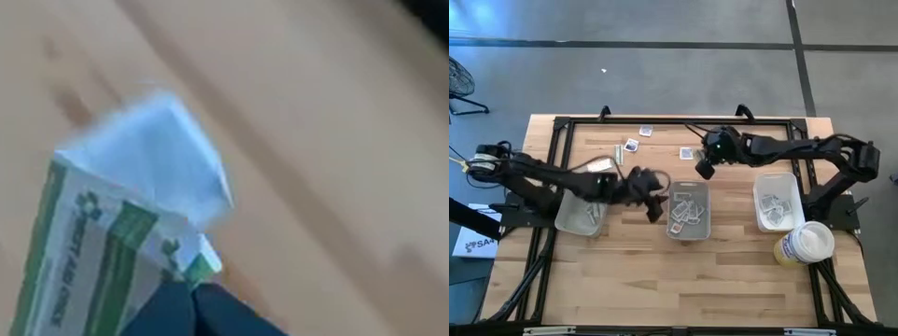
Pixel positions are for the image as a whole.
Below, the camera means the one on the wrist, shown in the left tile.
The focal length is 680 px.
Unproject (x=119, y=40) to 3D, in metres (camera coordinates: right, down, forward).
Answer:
(-0.041, -0.049, 0.258)

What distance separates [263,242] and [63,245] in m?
0.121

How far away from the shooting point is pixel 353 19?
28.3 centimetres

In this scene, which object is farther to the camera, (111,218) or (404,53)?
(404,53)

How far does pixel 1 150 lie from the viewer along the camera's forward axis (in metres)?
0.230

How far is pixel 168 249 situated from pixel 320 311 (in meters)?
0.126

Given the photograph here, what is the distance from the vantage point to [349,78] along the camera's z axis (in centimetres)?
27.1

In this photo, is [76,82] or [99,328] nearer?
[99,328]

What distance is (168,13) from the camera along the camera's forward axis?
0.877ft

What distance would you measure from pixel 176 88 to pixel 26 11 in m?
0.066

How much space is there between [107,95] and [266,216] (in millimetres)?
73

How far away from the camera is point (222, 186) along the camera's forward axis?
240 millimetres

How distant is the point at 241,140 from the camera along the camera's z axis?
0.250 m

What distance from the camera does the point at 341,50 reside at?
0.905ft

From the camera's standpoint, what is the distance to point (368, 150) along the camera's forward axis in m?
0.259

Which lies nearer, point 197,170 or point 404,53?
point 197,170

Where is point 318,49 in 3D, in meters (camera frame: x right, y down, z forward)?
(0.036, -0.046, 0.274)
